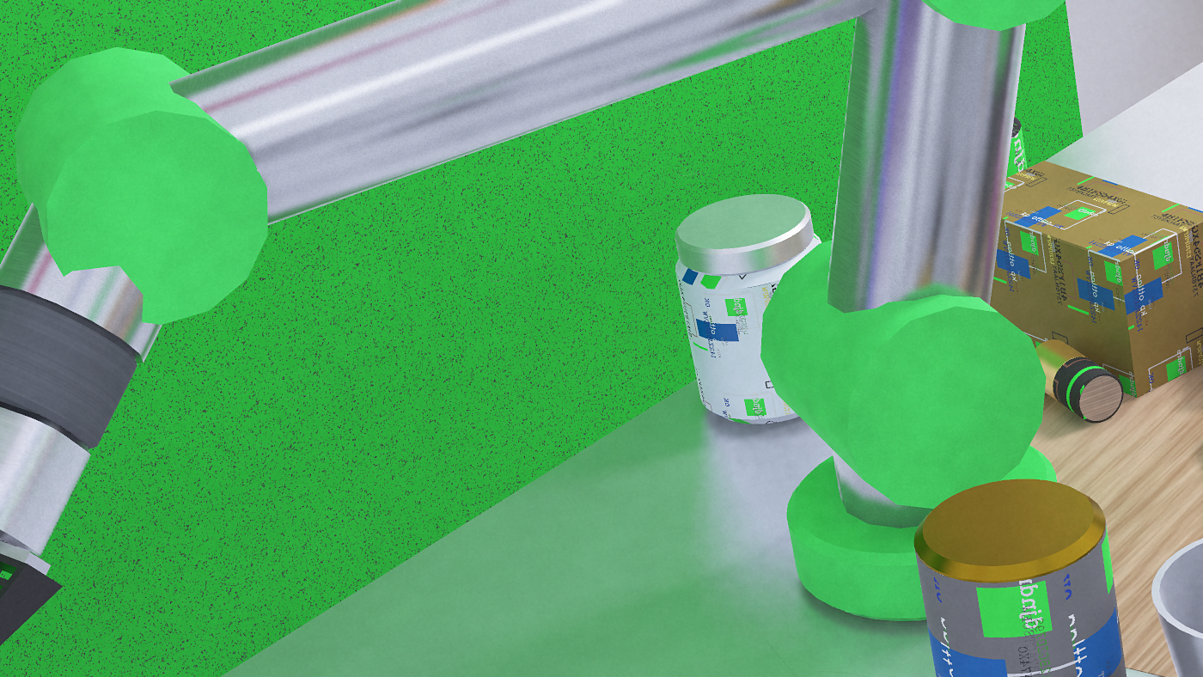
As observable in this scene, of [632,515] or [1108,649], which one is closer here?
[1108,649]

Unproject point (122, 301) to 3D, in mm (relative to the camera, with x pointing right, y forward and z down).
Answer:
(-200, 1178, -16)

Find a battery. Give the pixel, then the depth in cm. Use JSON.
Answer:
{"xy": [1079, 382], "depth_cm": 136.5}

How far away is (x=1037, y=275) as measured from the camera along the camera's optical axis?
1.419m

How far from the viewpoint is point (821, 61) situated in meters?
1.753

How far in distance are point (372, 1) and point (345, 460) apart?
9.90 inches

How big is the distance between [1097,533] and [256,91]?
0.393 meters

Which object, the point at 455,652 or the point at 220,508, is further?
the point at 220,508

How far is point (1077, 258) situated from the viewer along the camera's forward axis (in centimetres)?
138.4

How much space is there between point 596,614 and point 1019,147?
388 mm

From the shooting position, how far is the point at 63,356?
1165 millimetres

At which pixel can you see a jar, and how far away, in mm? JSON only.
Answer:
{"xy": [736, 295], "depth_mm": 1405}

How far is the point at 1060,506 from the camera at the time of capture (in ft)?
3.575

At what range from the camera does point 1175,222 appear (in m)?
1.384

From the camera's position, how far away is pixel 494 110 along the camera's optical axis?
117.6 centimetres

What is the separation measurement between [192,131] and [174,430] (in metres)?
0.329

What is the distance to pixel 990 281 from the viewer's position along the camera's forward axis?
1.225 metres

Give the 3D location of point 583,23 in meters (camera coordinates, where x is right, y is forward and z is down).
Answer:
(-0.008, 1.162, -0.130)
